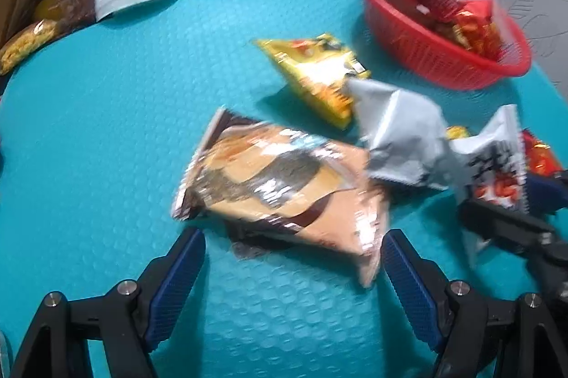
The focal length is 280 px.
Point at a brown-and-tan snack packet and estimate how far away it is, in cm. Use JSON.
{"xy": [283, 186], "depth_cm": 12.4}
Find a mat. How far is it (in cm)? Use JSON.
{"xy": [110, 122], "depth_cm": 16.0}
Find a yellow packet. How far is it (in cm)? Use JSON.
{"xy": [320, 71], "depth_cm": 15.0}
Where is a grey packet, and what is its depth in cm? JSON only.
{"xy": [401, 131], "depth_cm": 11.8}
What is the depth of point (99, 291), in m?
0.11
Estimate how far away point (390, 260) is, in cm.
10.3
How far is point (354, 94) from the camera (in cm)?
13.5
